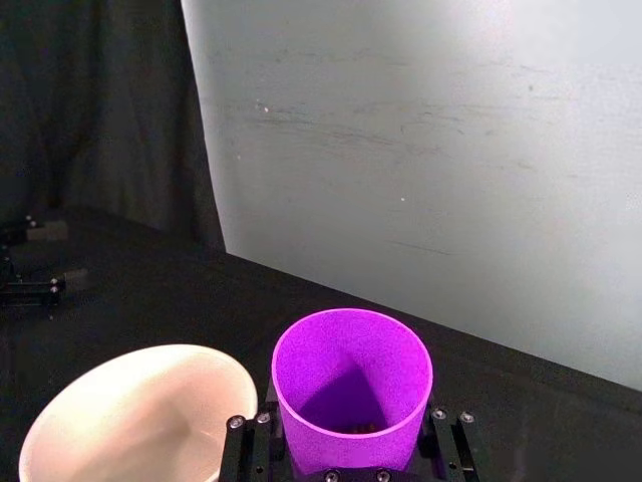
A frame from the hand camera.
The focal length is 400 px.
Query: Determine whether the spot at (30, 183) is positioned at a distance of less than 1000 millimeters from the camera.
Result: yep
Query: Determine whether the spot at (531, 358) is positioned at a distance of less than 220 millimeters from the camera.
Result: nope
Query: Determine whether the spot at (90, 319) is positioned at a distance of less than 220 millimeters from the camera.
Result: nope
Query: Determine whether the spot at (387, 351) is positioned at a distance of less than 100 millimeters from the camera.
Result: nope
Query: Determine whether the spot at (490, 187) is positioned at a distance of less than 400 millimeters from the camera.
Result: nope
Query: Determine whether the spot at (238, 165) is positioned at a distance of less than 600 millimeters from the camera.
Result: nope
